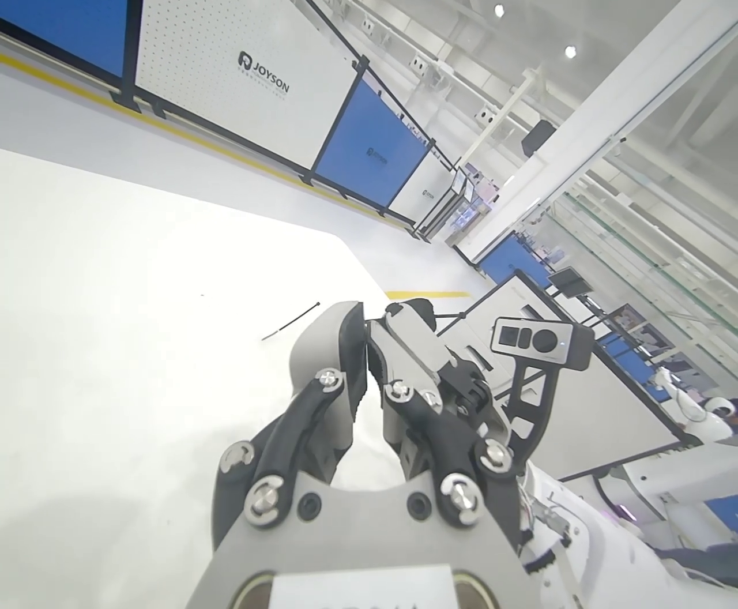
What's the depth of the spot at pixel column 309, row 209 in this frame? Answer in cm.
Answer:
201.7 centimetres
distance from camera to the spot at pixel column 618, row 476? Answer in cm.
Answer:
211.0 centimetres
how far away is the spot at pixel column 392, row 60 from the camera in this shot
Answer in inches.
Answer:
182.0 inches
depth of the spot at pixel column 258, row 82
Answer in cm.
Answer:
168.3 centimetres
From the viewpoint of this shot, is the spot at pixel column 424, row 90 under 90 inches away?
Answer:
no
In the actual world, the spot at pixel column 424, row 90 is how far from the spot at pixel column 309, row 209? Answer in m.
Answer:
4.397 metres
